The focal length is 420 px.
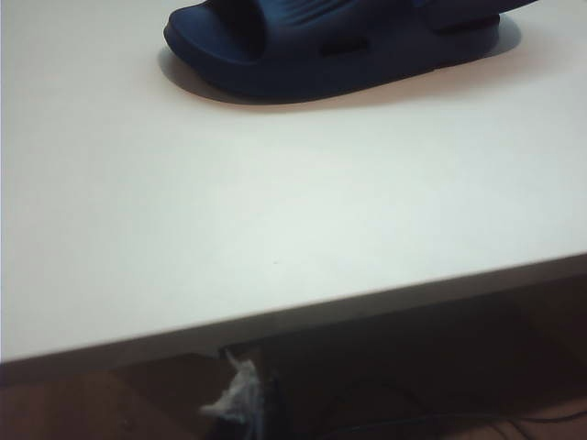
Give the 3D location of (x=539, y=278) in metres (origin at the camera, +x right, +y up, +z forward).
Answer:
(0.125, -0.030, 0.220)

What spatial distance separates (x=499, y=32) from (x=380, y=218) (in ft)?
0.908

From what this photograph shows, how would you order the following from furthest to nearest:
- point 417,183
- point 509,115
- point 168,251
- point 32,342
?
point 509,115 → point 417,183 → point 168,251 → point 32,342

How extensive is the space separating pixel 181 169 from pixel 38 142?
0.086 meters

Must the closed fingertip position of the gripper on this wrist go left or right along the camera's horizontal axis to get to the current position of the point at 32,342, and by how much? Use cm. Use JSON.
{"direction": "left", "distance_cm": 9.8}

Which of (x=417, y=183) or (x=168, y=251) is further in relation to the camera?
(x=417, y=183)

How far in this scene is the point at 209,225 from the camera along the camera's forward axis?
0.695 feet

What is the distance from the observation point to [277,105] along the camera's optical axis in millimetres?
285

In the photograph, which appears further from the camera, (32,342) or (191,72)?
(191,72)

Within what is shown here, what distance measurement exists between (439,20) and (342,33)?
0.256ft

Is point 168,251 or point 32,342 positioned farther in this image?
point 168,251

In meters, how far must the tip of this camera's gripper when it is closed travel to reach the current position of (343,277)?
0.107

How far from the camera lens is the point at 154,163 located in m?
0.238

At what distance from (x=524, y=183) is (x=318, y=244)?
13.6 cm

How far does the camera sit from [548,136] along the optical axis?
285 millimetres

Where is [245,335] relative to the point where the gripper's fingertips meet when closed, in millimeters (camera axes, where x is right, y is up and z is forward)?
(-16, -14, 92)

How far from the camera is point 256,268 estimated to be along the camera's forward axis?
0.197 meters

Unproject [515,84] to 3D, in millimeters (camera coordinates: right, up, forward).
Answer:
(167, 107, 327)

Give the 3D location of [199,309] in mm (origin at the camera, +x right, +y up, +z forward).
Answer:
(-44, -38, 181)

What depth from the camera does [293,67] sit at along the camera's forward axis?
0.277 metres

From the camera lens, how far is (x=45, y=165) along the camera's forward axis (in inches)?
9.09

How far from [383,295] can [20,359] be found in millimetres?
153

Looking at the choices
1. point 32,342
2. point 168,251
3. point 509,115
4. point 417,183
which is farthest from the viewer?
point 509,115

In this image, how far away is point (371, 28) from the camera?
11.53 inches

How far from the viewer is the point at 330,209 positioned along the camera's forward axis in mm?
225

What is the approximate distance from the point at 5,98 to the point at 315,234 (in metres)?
0.222
